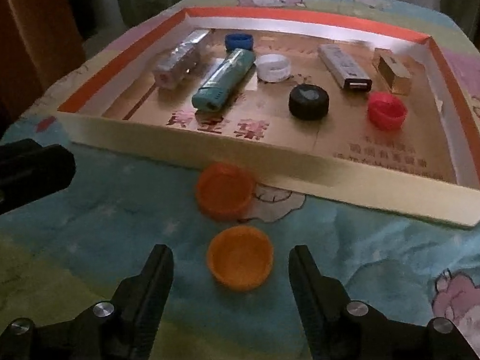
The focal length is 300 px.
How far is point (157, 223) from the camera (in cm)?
16.0
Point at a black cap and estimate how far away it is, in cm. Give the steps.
Pixel: (308, 103)
Endpoints: (288, 102), (329, 102)
Apparent span = 329 - 288 = 41 px
True span ≈ 2.9 cm
Distance = focal length · true span / apparent span = 300 · 2.9 / 41 = 21.2 cm
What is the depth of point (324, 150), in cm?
18.4
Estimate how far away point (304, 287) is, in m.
0.090
